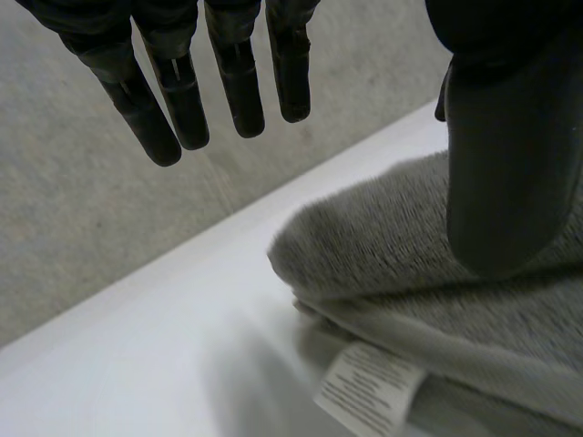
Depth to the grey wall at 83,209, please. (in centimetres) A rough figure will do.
58 centimetres.
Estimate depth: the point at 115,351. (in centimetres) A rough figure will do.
37 centimetres.
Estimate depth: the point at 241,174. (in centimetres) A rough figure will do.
69 centimetres.
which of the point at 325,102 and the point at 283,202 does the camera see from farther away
The point at 325,102.
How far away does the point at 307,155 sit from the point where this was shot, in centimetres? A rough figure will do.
74 centimetres.
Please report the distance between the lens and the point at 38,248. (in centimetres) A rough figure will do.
57 centimetres.
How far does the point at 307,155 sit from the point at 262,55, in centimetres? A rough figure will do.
21 centimetres.
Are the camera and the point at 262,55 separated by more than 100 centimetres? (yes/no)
No.
